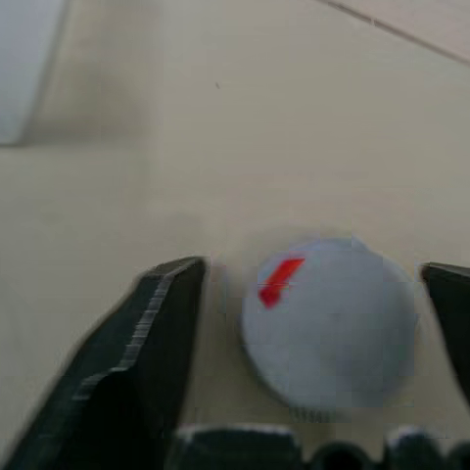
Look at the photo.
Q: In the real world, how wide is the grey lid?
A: 4.4 cm
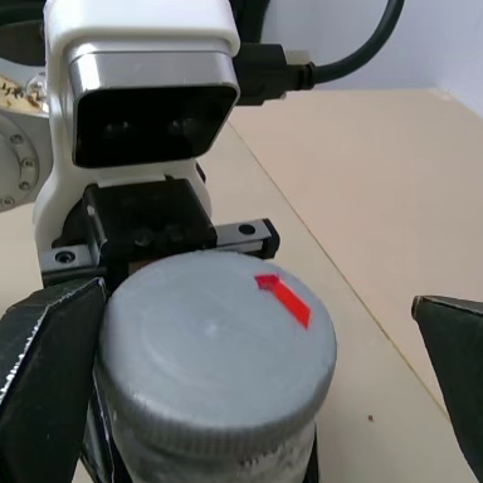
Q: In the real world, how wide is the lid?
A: 4.5 cm
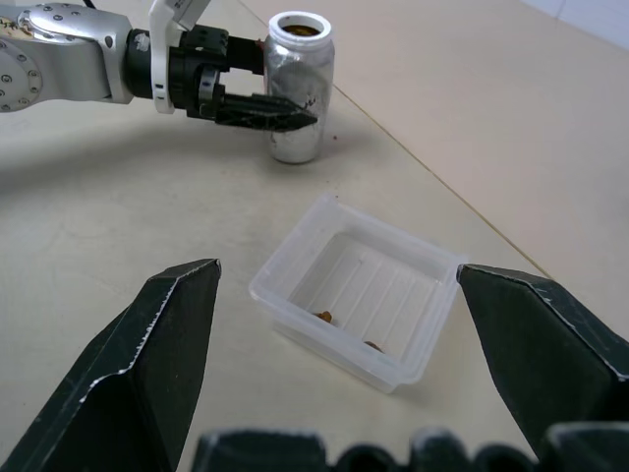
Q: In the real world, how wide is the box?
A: 11.6 cm
